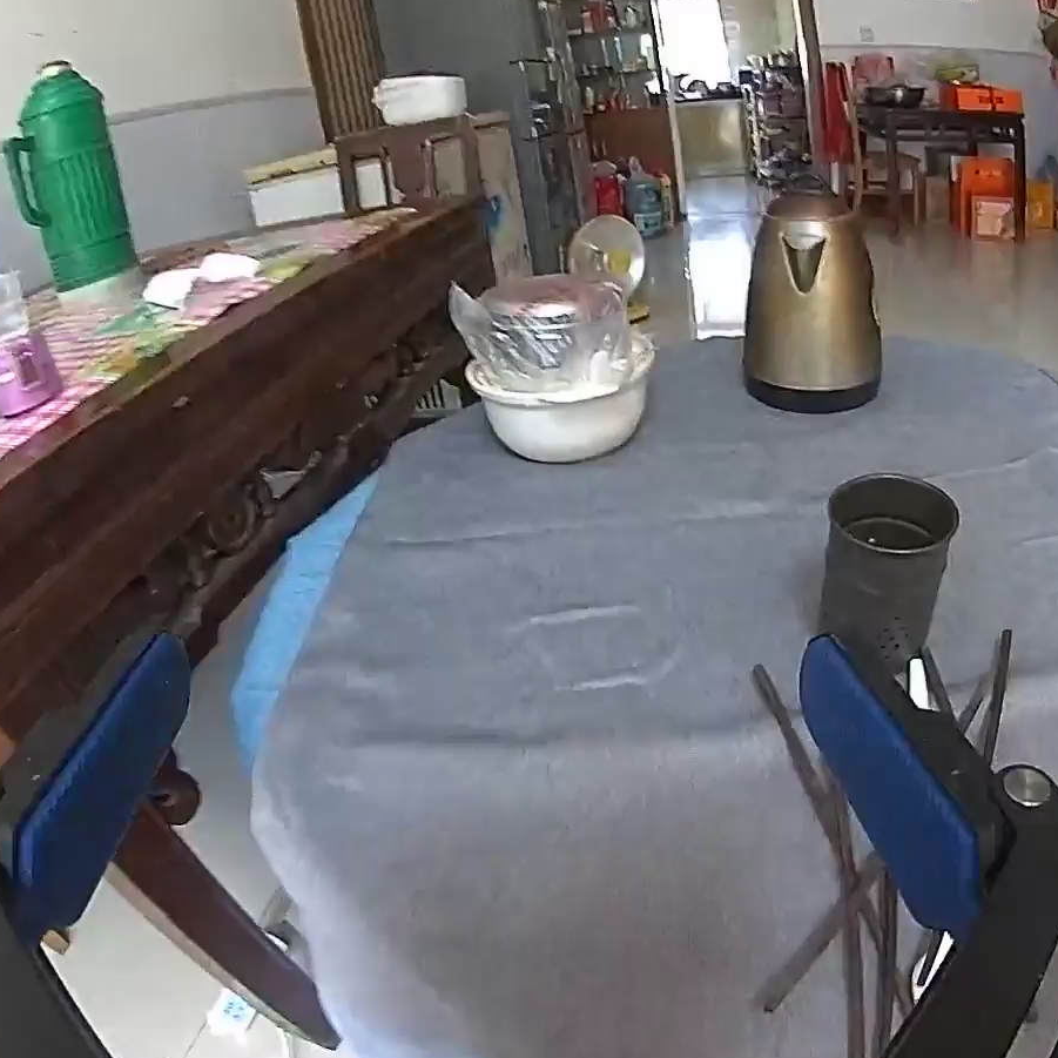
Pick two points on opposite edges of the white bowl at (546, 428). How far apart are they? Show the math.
Actual span ≈ 14.6 cm
Edge pixels: (486, 417), (646, 393)
Span in pixels = √((646 - 486)² + (417 - 393)²) = 162 px
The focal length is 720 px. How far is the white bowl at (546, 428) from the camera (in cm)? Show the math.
Distance = focal length × actual span / span in pixels = 720 × 14.6 / 162 = 64.9 cm
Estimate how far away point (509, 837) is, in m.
0.32
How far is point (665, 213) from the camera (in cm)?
418.2
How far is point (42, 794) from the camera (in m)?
0.06
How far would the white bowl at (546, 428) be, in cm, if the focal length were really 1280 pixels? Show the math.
Distance = focal length × actual span / span in pixels = 1280 × 14.6 / 162 = 115.4 cm
